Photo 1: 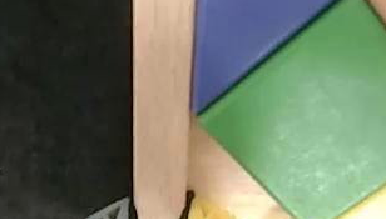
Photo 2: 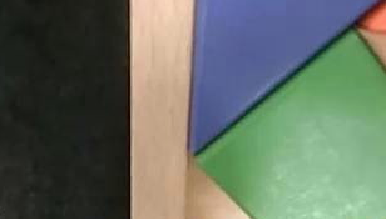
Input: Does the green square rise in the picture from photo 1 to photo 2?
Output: no
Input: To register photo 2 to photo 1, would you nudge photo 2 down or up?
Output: up
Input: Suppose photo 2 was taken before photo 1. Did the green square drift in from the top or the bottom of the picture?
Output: the bottom
